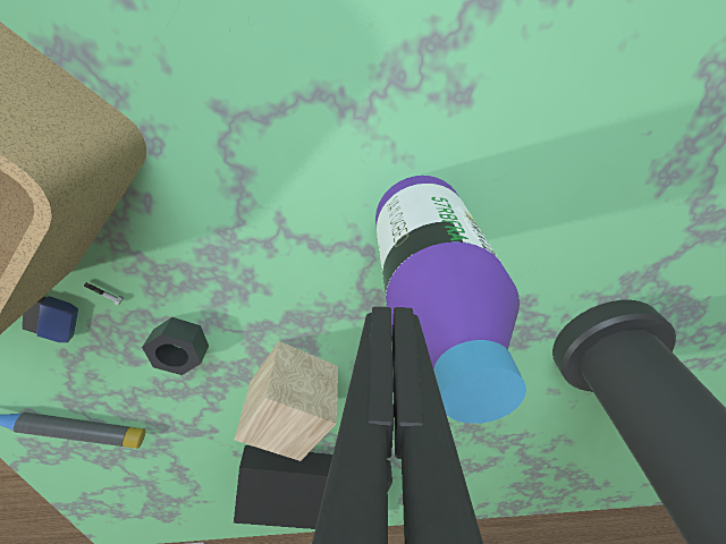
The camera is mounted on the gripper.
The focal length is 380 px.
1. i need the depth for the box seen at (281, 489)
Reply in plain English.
The distance between the lens and the box seen at (281, 489) is 39.5 cm.
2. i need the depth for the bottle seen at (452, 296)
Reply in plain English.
The distance between the lens and the bottle seen at (452, 296) is 14.8 cm.
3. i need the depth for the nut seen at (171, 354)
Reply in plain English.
The distance between the lens and the nut seen at (171, 354) is 30.8 cm.
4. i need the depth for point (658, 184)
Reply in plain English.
The distance between the lens and point (658, 184) is 25.0 cm.
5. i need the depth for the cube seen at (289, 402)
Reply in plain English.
The distance between the lens and the cube seen at (289, 402) is 27.6 cm.
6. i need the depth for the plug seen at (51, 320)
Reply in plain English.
The distance between the lens and the plug seen at (51, 320) is 28.4 cm.
